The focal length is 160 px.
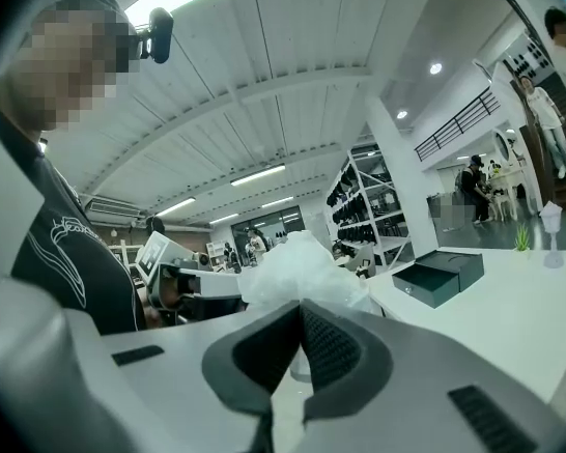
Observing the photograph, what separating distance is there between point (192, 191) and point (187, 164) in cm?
108.7

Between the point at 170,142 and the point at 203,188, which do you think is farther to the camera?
the point at 203,188

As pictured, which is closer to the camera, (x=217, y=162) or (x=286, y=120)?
(x=286, y=120)

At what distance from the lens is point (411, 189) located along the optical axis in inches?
58.40

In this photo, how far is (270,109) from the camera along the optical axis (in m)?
1.89

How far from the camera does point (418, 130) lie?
5.17 m

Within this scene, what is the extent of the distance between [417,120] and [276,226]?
26.927 ft

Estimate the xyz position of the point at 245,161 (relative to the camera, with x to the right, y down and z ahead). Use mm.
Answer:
(-795, -1335, 3074)

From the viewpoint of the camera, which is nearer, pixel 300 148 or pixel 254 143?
pixel 254 143

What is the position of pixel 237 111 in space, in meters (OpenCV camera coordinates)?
(-0.632, -1.518, 1.790)

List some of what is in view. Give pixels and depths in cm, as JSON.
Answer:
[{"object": "box", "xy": [442, 274], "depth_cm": 36.2}]

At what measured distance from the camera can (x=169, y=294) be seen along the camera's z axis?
0.557ft

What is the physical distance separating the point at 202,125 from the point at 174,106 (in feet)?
1.65

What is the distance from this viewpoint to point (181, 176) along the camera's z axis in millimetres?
2882

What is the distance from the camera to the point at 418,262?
496mm

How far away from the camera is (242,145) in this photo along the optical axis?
254.7 centimetres

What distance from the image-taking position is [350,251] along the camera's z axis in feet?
11.85

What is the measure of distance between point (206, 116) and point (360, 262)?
2.44 meters
